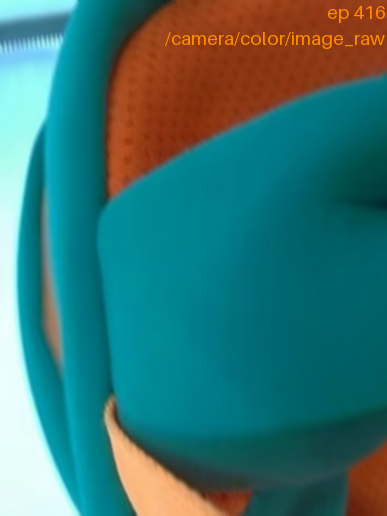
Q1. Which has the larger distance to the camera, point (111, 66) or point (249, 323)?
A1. Point (111, 66)

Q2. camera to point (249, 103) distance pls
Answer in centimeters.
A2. 9.0 centimetres

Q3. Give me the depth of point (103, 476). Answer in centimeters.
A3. 7.9 centimetres

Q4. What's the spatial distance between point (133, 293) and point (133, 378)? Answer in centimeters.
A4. 1.2 centimetres

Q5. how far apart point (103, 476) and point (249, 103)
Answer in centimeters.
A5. 6.7 centimetres

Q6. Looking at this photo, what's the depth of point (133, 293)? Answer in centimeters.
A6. 7.1 centimetres

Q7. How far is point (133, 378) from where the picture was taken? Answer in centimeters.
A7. 7.0 centimetres

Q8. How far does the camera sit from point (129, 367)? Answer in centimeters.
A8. 7.1 centimetres

